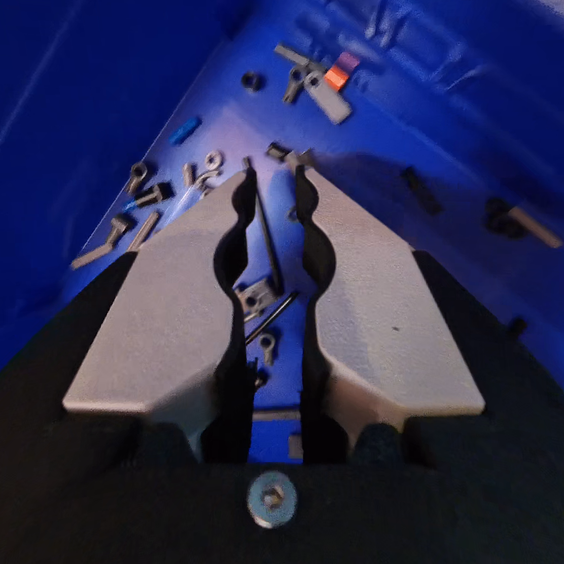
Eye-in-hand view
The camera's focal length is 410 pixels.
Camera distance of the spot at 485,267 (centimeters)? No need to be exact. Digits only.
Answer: 18
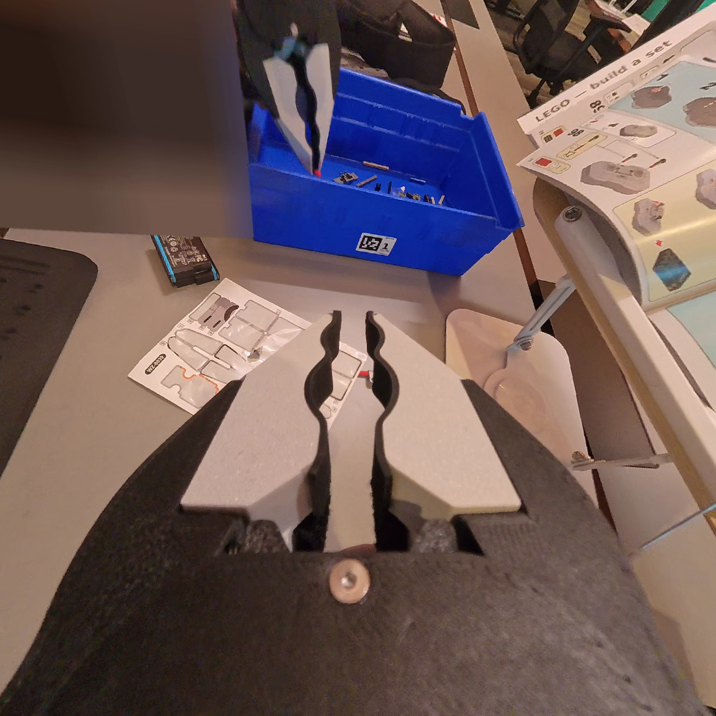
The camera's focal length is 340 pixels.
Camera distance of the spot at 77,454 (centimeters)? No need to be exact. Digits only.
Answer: 25
